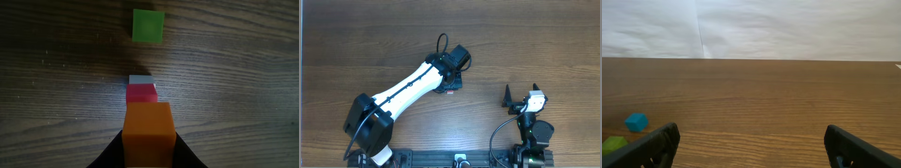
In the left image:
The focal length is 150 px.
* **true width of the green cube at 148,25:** 25mm.
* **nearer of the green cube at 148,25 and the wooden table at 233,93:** The green cube.
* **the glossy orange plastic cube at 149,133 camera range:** 74mm.
